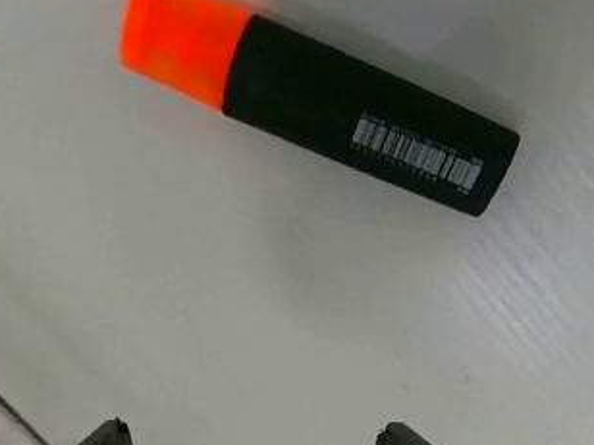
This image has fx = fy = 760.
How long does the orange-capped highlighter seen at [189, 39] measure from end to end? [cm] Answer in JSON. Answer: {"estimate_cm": 10.4}
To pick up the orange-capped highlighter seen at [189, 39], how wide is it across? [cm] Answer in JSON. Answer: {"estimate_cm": 2.5}
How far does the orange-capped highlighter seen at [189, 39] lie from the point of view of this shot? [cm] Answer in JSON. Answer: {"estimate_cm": 19.2}
